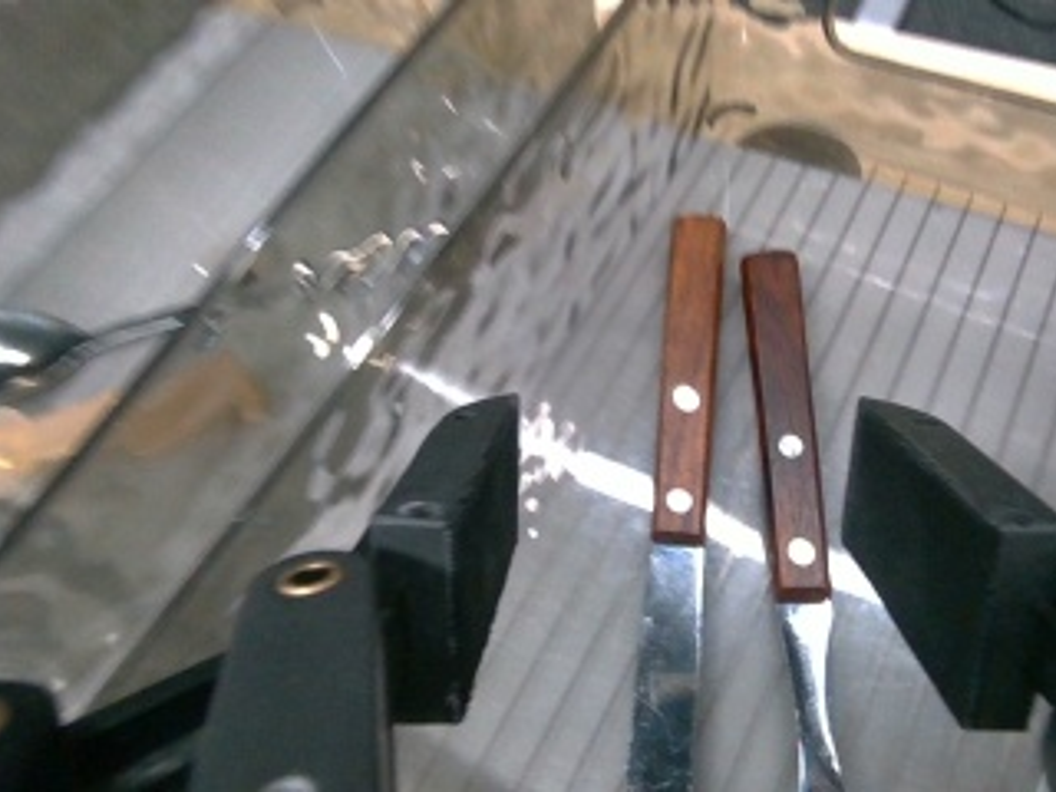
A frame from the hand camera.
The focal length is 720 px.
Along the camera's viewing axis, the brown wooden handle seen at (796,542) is 0.17 metres out.
